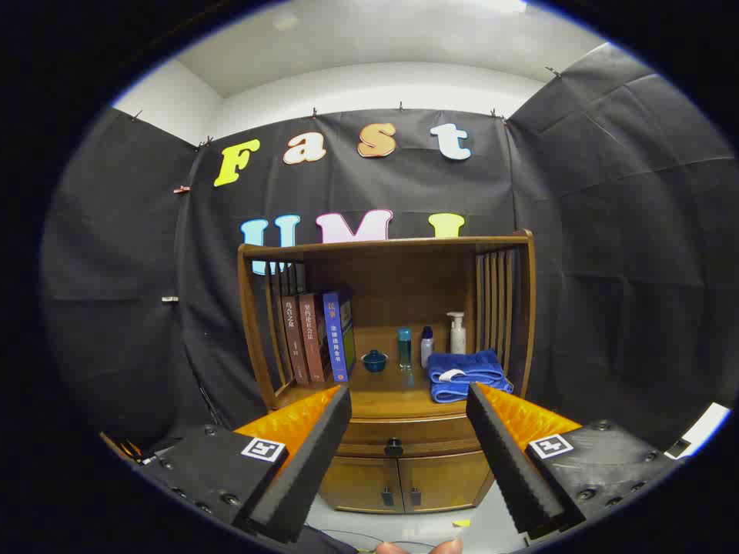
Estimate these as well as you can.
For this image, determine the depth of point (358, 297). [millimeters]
795 mm from the camera.
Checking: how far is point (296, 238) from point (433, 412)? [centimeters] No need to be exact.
~101 cm
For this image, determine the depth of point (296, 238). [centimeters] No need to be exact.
It's 115 cm away.
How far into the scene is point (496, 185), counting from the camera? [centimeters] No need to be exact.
112 cm.
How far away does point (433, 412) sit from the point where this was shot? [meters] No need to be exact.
Looks like 0.43 m.
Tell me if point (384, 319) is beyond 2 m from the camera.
no
